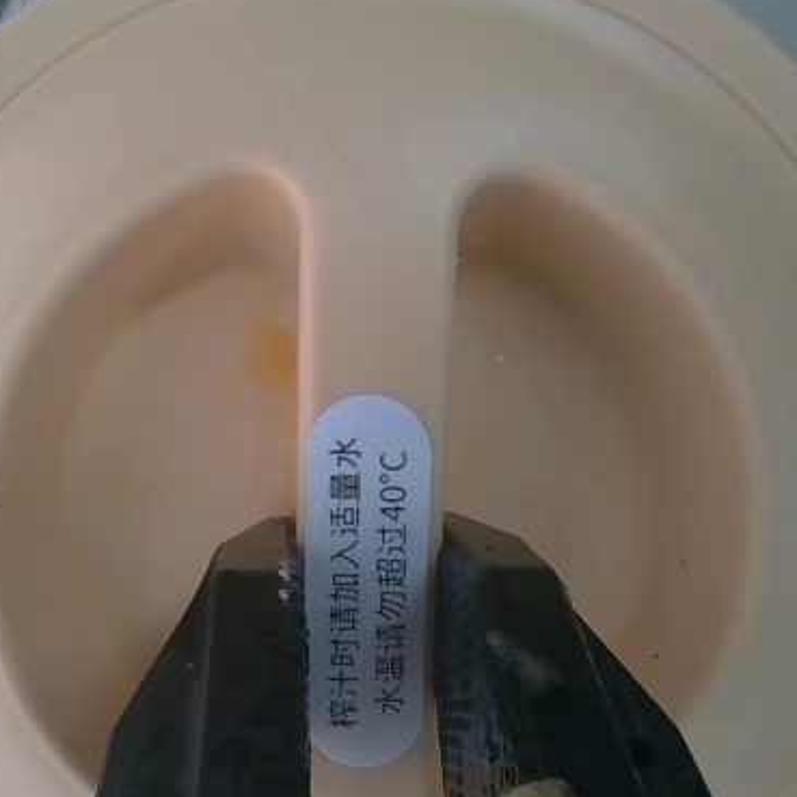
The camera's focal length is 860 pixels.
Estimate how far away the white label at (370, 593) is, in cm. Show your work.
Physical span ≈ 4.1 cm
Edge pixels: (370, 396), (370, 765)
Span in pixels = 765 - 396 = 369 px
Distance = focal length * physical span / span in pixels = 860 * 4.1 / 369 = 9.6 cm
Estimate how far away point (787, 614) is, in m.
0.099
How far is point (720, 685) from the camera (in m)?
0.099
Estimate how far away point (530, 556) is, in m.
0.083
